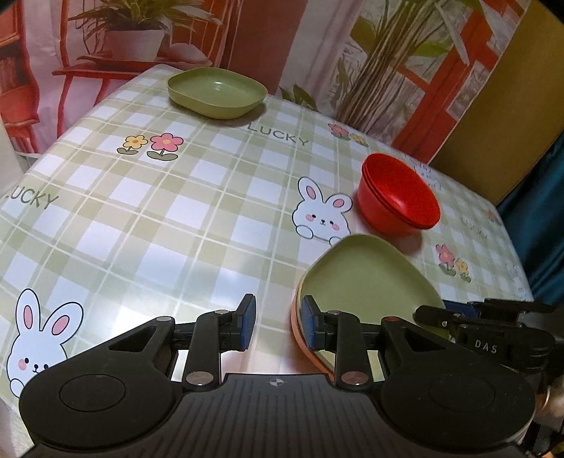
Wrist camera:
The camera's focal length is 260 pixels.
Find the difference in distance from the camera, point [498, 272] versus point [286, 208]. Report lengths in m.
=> Depth-wise, point [498, 272] exceeds point [286, 208] by 0.09 meters.
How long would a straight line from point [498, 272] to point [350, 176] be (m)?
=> From point [498, 272] to point [350, 176] it is 0.33 meters.
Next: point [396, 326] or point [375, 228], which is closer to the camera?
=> From the camera's viewpoint, the closer of point [396, 326] and point [375, 228] is point [396, 326].
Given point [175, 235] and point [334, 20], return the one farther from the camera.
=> In terms of distance to the camera, between point [175, 235] and point [334, 20] the larger belongs to point [334, 20].
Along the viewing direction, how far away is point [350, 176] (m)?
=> Seen from the camera, point [350, 176] lies at a depth of 0.35 meters.
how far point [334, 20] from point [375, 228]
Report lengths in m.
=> Measured in 3D, the distance from point [334, 20] to point [375, 228] is 0.36 meters.
